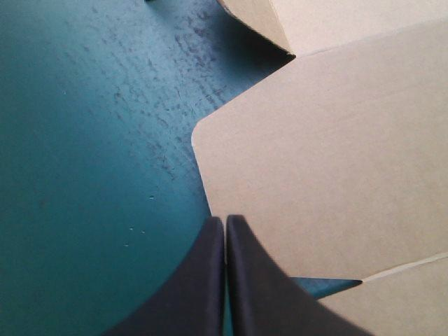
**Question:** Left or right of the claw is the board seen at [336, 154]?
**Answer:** right

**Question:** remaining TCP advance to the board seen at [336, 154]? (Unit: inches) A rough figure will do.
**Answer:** 6

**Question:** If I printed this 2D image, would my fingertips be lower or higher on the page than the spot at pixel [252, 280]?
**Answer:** higher

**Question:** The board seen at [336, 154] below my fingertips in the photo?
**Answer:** no

